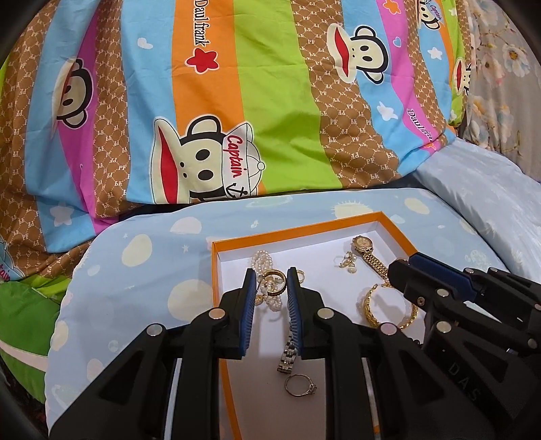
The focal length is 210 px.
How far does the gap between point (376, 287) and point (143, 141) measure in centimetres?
43.1

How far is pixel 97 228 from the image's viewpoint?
1.131ft

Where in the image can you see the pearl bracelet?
(264, 261)

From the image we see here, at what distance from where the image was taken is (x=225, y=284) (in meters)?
0.196

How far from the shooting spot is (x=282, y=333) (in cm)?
15.8

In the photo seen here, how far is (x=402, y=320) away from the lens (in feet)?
0.496

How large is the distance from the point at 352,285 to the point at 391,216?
0.505ft

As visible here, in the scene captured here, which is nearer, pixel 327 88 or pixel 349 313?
pixel 349 313

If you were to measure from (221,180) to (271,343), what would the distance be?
0.272 meters

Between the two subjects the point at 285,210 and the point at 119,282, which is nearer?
the point at 119,282

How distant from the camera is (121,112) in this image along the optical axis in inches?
12.01

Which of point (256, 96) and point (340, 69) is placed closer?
point (256, 96)

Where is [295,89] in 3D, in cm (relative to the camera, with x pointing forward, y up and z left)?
(35.6, 26.1, -4.9)

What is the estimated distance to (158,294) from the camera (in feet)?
0.610

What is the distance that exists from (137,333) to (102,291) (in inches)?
3.30

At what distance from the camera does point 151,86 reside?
27.5 centimetres

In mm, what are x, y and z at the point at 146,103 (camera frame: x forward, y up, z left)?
(283, 212, 225)

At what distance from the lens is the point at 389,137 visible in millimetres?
386
